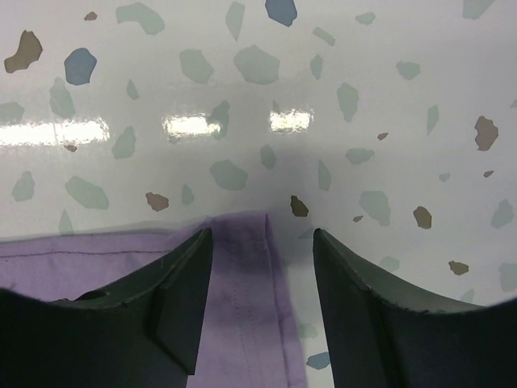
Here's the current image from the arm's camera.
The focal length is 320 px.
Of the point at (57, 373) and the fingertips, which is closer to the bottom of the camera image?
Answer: the point at (57, 373)
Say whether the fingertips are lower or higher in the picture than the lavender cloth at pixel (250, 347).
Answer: higher
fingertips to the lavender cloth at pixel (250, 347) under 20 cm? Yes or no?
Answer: yes
